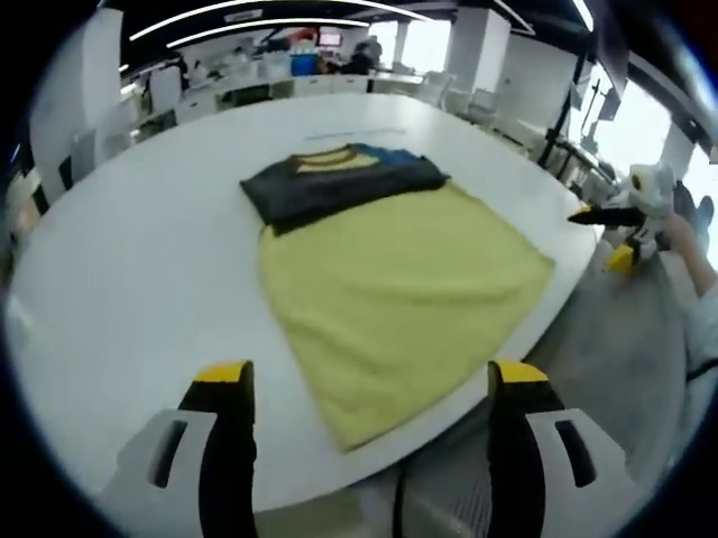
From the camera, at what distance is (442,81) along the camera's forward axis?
73.44 inches

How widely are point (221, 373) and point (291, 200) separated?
0.827 feet

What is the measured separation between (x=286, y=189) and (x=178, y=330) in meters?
0.229

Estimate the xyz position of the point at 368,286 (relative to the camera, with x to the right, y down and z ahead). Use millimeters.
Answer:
(0, 22, 236)

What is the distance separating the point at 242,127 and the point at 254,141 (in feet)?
0.579

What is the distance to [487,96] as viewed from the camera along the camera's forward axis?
8.789 feet

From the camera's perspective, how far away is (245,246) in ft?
0.835

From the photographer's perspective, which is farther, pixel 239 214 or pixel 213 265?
pixel 239 214

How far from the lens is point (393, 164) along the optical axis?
40.6 centimetres

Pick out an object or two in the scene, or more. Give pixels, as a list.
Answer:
- table (135, 280)

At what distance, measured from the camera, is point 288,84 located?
1.814 m

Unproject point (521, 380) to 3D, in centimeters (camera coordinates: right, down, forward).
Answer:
(6.5, 5.0, 7.7)

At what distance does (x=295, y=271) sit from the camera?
23.7 centimetres

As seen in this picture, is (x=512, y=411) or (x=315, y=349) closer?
(x=512, y=411)

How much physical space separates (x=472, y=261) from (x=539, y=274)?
116 millimetres

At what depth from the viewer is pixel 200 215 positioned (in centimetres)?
28.3

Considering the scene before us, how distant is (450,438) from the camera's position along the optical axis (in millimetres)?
148
